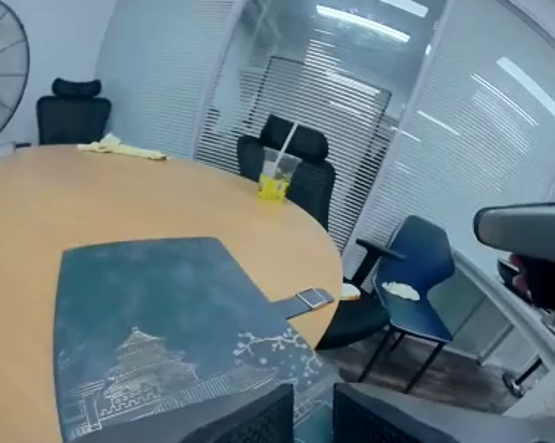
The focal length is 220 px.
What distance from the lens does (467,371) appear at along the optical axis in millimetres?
1002

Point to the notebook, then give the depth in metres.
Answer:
[149, 320], 0.127 metres

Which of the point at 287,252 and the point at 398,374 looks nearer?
the point at 287,252

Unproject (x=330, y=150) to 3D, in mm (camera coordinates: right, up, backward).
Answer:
(287, 405, -1238)

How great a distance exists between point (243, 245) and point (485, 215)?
25.8 cm

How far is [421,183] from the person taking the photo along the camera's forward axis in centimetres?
111.5

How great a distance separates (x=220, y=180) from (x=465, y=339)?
1899mm

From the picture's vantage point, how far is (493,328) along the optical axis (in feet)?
3.486

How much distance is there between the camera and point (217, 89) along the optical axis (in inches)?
51.03

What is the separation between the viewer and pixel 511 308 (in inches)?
19.97

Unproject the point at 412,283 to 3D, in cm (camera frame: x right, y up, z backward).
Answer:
(74.8, -31.8, -104.9)

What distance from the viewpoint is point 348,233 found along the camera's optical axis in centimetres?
131.1

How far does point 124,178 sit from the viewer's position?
43.3 centimetres

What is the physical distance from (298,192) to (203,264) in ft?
3.040

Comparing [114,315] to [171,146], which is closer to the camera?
[114,315]

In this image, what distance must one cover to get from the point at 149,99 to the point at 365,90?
1.310 m

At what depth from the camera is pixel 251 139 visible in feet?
3.343

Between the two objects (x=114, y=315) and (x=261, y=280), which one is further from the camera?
(x=261, y=280)
